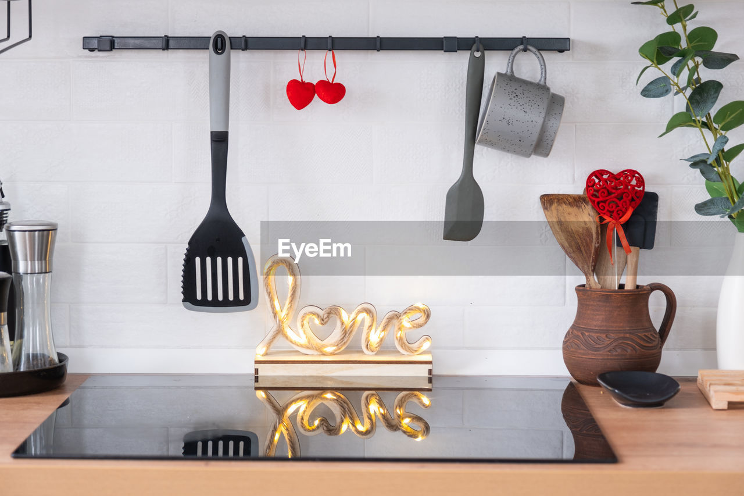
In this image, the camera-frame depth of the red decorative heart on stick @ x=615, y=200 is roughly 122.6 cm.
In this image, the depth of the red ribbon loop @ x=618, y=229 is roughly 123.1 cm.
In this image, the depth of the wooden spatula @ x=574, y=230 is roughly 125.5 cm.
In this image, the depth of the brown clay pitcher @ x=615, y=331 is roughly 121.0 cm.
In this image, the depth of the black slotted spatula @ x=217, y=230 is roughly 128.1 cm.
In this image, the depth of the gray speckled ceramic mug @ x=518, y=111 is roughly 124.6 cm.
